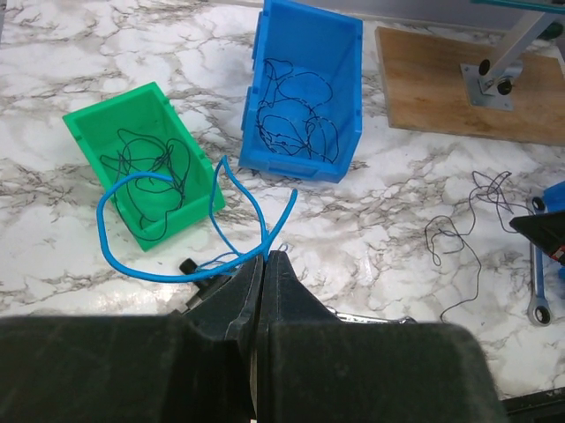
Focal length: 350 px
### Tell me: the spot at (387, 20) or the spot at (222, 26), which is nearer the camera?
the spot at (222, 26)

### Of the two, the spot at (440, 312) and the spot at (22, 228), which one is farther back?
the spot at (440, 312)

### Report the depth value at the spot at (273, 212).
511 mm

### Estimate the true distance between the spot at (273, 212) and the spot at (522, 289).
432 mm

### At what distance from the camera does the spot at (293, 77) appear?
591 mm

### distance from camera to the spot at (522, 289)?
566 mm

